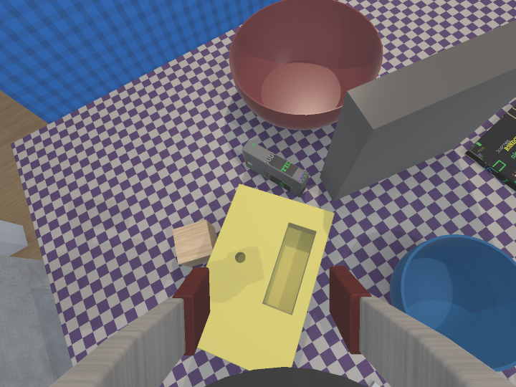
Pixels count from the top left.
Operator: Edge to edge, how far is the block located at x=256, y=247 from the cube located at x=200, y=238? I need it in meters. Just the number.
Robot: 0.007
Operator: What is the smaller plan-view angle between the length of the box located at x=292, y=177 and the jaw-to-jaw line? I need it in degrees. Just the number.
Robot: 35
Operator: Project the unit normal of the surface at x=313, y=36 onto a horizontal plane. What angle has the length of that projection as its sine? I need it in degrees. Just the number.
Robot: 58
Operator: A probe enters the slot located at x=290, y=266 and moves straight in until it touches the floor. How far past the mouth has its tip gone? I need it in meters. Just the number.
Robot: 0.020
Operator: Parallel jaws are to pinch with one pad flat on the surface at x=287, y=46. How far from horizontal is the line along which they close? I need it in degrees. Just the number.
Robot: 40
